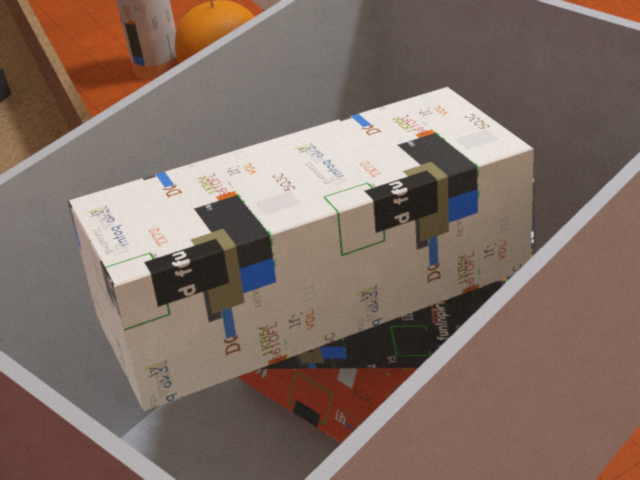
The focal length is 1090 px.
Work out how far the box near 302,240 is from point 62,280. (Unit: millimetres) 186 mm.
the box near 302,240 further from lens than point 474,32 No.
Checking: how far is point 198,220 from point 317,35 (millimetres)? 247 mm.
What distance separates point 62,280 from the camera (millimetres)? 607 mm.
